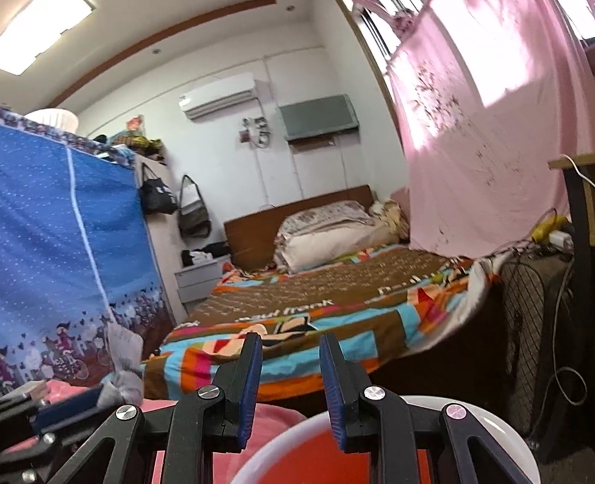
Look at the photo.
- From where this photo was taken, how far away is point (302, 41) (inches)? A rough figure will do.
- ~101 in
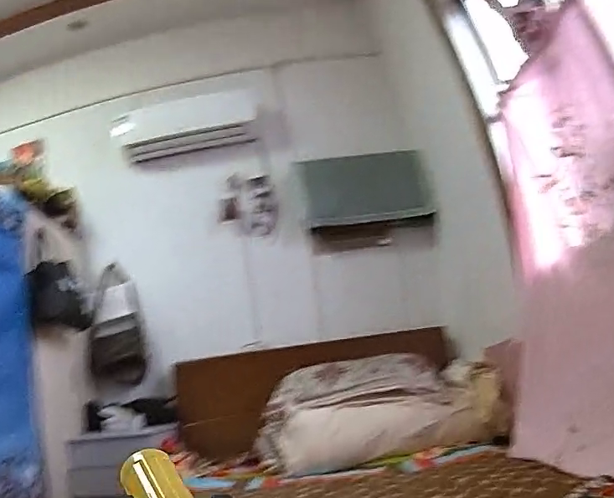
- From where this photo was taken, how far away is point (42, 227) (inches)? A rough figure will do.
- ~85 in
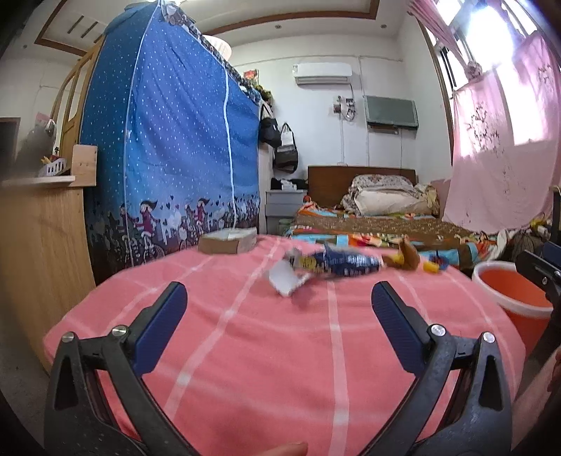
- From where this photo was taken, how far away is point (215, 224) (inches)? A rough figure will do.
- ~46 in
